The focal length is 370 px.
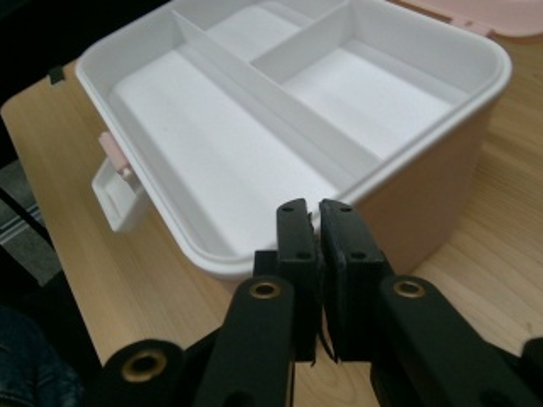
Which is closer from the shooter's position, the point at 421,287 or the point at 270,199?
the point at 421,287

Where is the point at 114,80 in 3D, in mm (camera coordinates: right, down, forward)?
(-110, -87, 261)

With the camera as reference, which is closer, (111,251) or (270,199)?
(270,199)

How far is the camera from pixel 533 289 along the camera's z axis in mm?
214

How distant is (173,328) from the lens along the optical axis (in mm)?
258

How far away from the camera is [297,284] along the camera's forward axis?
0.077 m

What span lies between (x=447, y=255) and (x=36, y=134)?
467mm

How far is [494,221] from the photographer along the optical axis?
24.5cm

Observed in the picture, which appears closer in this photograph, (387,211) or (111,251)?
(387,211)

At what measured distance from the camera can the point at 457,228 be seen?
248 mm

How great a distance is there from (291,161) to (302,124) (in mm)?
21

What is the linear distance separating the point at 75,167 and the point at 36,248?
0.977 metres

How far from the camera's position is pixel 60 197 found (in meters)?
0.373

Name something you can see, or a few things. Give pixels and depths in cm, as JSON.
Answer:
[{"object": "box", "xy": [435, 204], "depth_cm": 18.5}]

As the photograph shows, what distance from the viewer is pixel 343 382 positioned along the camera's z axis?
211 mm

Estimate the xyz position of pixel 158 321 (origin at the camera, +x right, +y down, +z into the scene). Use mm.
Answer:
(-80, 84, 264)

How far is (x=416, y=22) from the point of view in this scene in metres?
0.188

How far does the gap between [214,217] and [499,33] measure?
168mm
